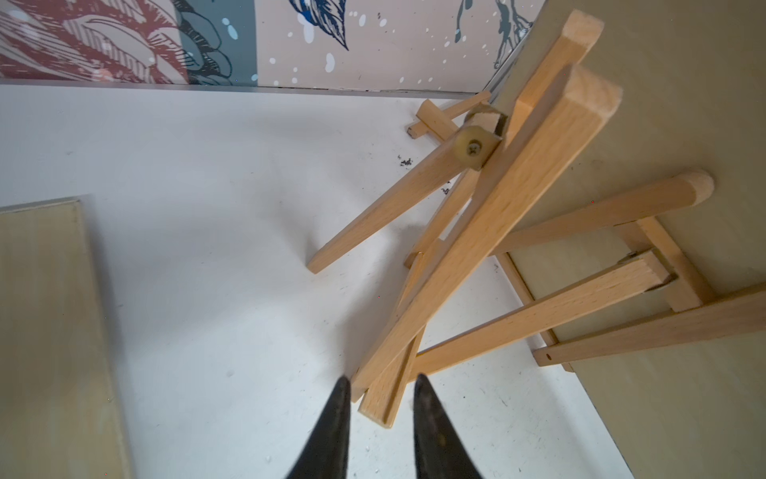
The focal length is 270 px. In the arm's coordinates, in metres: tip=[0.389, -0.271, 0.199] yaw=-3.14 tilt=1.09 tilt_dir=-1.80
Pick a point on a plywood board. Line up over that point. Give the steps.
Plywood board: at (62, 438)
Going straight down, the gripper lands at: (297, 406)
Offset right in the picture ≈ -0.142 m
Offset up in the picture ≈ -0.018 m
Picture right, in the arm's axes = (cos(yaw), sin(yaw)) = (cos(-3.14), sin(-3.14)) = (-1.000, -0.002)
Picture up, in the arm's axes = (-sin(yaw), cos(yaw)) = (0.002, -1.000)
Move = offset right * picture right + offset up * picture up = -0.142 * (-1.000, -0.002) + (-0.018) * (0.002, -1.000) = (0.142, 0.018) m
New position = tip + move = (0.389, -0.271) + (0.142, 0.018) = (0.531, -0.253) m
Distance to move = sqrt(0.142^2 + 0.018^2) = 0.143 m
Lined up already (within 0.02 m)? 0.143 >= 0.02, so no
